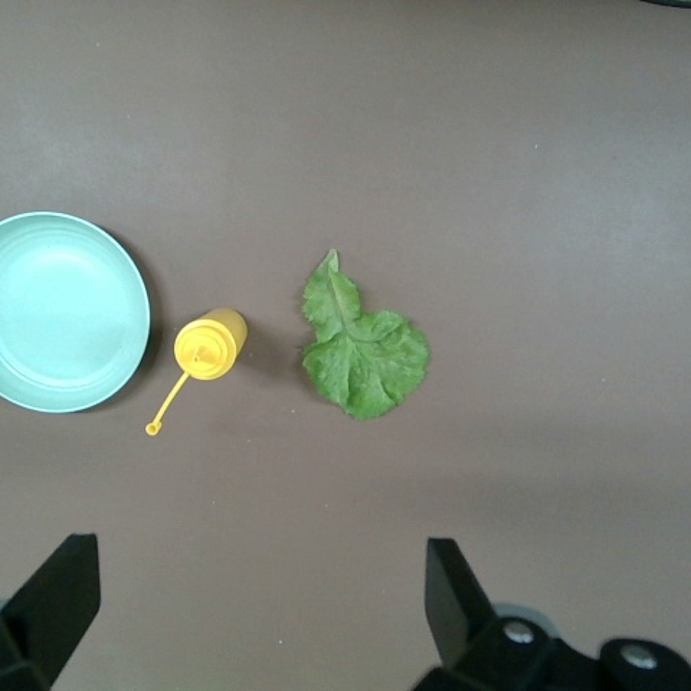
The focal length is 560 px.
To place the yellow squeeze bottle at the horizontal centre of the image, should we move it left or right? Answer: right
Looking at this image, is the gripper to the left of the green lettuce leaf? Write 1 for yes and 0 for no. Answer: 1
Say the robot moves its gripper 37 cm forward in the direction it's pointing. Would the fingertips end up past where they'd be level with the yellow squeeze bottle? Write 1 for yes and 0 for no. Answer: 1
